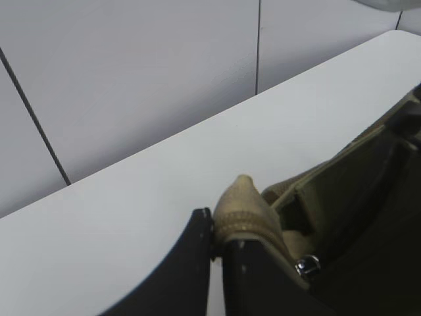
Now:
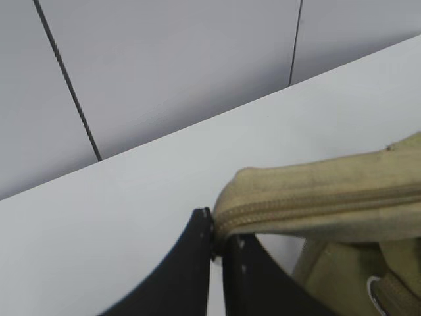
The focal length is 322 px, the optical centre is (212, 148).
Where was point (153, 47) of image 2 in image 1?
[116, 66]
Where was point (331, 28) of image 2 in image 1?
[291, 36]
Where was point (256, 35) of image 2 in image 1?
[219, 48]
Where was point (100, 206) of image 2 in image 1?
[71, 233]
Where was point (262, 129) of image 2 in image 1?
[232, 139]
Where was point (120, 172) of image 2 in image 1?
[90, 195]
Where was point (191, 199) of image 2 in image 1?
[166, 216]
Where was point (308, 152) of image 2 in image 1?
[278, 158]
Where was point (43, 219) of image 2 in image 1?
[11, 252]
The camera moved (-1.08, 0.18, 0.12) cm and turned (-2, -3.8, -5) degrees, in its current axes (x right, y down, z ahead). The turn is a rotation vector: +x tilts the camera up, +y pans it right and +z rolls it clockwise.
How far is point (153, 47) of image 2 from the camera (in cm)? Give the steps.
Same point in image 1: (116, 66)
Lens distortion: small
Without the rotation = (116, 66) rotated by (2, 3.8, 5) degrees = (146, 48)
Disparity in x = 146 - 153 = -7 px, too small to triangulate
Estimated depth ≈ 44.8 cm
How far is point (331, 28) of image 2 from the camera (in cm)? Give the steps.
Same point in image 1: (291, 36)
Lens distortion: small
Without the rotation = (291, 36) rotated by (2, 3.8, 5) degrees = (326, 29)
Disparity in x = 326 - 331 = -5 px, too small to triangulate
Estimated depth ≈ 60.7 cm
